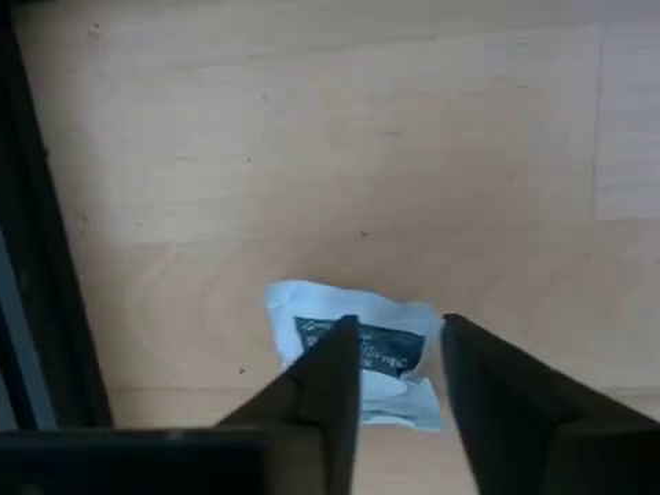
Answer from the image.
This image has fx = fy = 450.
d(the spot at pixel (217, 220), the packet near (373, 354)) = 2.2 inches
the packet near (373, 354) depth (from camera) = 4.7 inches
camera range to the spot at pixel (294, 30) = 4.3 inches
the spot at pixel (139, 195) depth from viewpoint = 5.1 inches
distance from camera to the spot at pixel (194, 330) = 5.4 inches
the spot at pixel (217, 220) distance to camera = 5.0 inches
